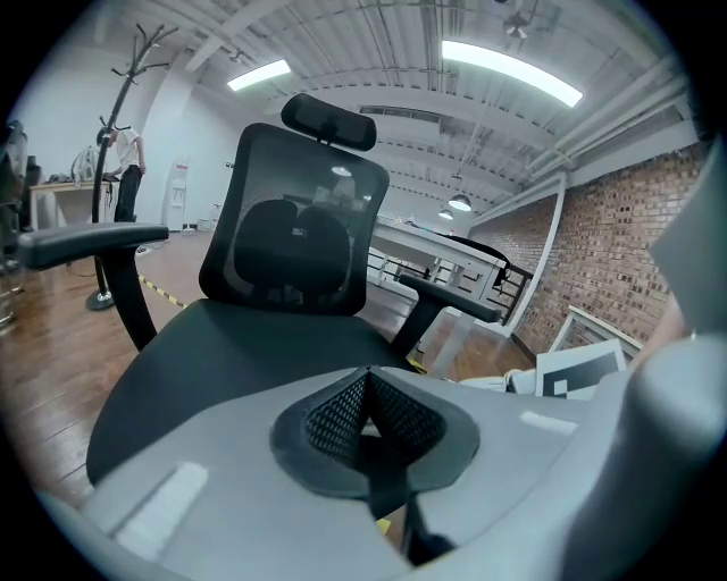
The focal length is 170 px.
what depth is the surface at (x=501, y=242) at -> 10.9ft
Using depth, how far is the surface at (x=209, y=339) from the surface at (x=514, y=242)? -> 14.1ft
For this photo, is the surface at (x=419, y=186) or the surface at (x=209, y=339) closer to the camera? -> the surface at (x=209, y=339)
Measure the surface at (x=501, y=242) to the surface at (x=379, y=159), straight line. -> 12.5ft
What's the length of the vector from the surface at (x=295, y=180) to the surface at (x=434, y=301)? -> 1.6ft
